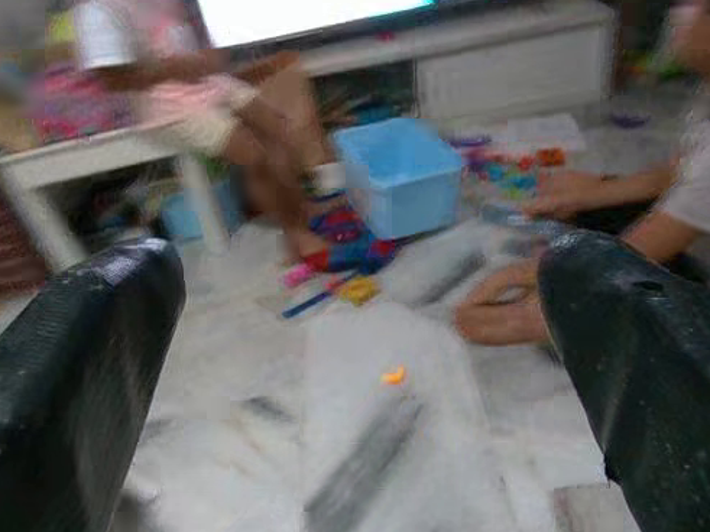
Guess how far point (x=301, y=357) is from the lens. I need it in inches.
47.8
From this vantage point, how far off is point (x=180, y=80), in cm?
124.2
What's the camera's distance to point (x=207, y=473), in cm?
103.6
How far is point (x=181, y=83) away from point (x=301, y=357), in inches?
25.4
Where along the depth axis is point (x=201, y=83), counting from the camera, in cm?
127.2
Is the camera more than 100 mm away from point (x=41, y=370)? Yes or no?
no
